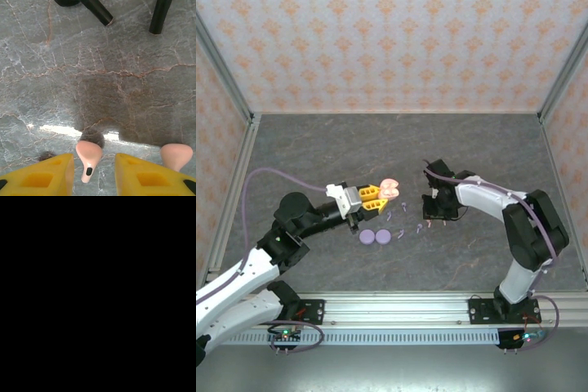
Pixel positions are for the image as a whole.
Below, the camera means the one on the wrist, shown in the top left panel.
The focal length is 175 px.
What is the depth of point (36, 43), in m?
0.10
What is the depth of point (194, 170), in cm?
10.3
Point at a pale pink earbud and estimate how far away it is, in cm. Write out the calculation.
Position in the image: (88, 155)
Endpoints: (89, 142), (89, 180)
Size in pixels = 180 − 142 = 38 px
Actual size ≈ 2.4 cm
Depth = focal length × actual size ÷ size in pixels = 175 × 2.4 ÷ 38 = 11.1 cm
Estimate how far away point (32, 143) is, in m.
0.12
